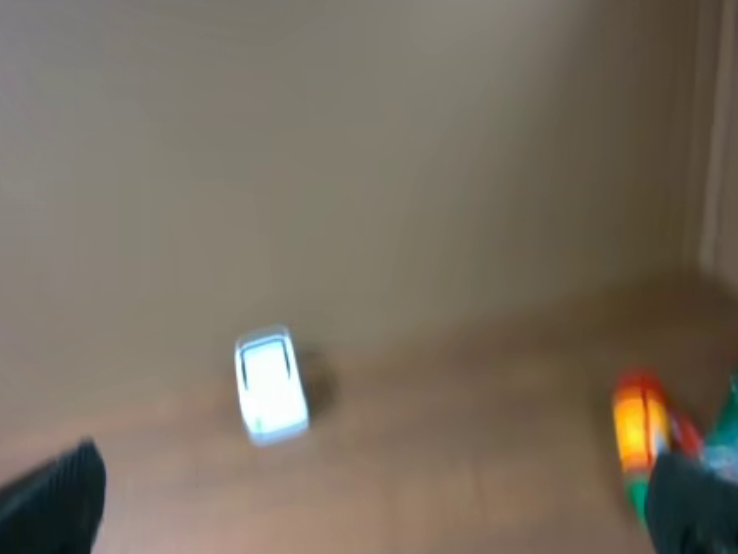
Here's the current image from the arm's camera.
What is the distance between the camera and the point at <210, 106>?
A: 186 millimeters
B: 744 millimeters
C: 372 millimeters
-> B
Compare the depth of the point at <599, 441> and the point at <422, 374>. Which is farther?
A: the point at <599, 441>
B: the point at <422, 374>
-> B
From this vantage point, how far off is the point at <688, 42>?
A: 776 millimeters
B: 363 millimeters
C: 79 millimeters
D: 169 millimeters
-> A
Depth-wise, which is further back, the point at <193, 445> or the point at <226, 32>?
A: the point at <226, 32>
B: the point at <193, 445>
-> B
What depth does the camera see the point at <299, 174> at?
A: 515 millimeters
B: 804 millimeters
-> B
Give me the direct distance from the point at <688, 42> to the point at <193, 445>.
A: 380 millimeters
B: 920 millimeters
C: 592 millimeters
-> B
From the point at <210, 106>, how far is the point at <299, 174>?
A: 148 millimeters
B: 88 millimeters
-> A
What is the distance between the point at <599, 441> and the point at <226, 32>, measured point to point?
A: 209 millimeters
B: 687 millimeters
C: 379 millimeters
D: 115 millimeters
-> B
